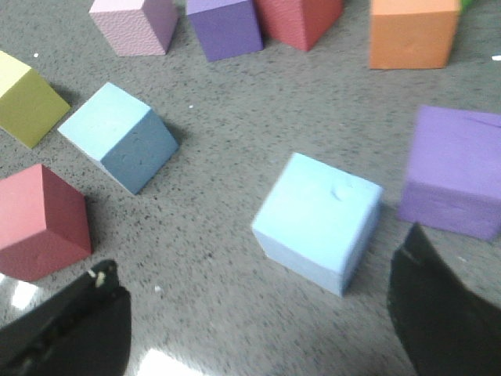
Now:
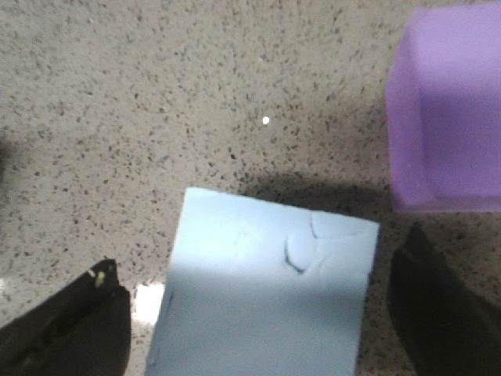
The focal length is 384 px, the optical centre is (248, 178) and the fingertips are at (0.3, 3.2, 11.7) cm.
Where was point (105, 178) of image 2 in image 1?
[236, 162]
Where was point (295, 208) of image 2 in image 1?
[342, 172]
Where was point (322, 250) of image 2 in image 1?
[350, 191]
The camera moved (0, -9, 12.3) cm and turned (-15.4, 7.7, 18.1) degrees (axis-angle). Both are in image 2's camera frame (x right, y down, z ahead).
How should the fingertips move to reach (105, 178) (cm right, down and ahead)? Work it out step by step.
Same point in image 1: (236, 162)
Lens distortion: small
Without the rotation = (236, 162) rotated by (15.4, -7.7, -18.1) degrees = (161, 69)
Disparity in y = 69 - 178 = -109 px
Pixels from centre = 69 - 178 = -109 px
Depth = (focal length * move down - pixels from centre * move ahead) / disparity = (384 * (-9) - (-109) * 12.3) / (-109) = (-3456 - (-1340.7)) / (-109) = -2115.3 / (-109) = 19.4 cm
Right of the camera = (x - centre x) * depth / focal length = (105 - 248) * 19.4 / 384 = -7.2 cm
Down from the camera = (y - centre y) * depth / focal length = (178 - 178) * 19.4 / 384 = 0.0 cm
Offset = (right, down, depth) - fingertips = (-7.2, 0.0, 19.4) - (0.3, 3.2, 11.7) = (-7.5, -3.2, 7.7) cm
Is that point where the fingertips would close? no
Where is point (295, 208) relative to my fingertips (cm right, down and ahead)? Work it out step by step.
Same point in image 1: (342, 172)
Lens distortion: small
Without the rotation = (342, 172) rotated by (15.4, -7.7, -18.1) degrees = (269, 47)
Disparity in y = 47 - 208 = -161 px
Pixels from centre = 47 - 178 = -131 px
Depth = (focal length * move down - pixels from centre * move ahead) / disparity = (384 * (-9) - (-131) * 12.3) / (-161) = (-3456 - (-1611.3)) / (-161) = -1844.7 / (-161) = 11.5 cm
Right of the camera = (x - centre x) * depth / focal length = (295 - 248) * 11.5 / 384 = 1.4 cm
Down from the camera = (y - centre y) * depth / focal length = (208 - 178) * 11.5 / 384 = 0.9 cm
Offset = (right, down, depth) - fingertips = (1.4, 0.9, 11.5) - (0.3, 3.2, 11.7) = (1.1, -2.3, -0.2) cm
Is that point where the fingertips would close? no
